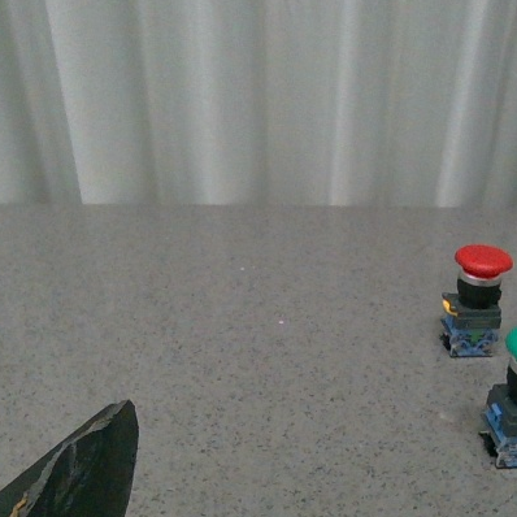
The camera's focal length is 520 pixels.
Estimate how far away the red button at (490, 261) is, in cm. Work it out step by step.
Real size ≈ 3.6 cm
Opposite edges: (457, 261), (512, 261)
Size in pixels = 512 − 457 = 55 px
Distance from the camera = focal length × real size / size in pixels = 520 × 3.6 / 55 = 34.0 cm
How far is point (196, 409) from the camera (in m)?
0.327
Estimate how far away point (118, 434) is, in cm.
8.8
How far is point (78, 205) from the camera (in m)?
0.668
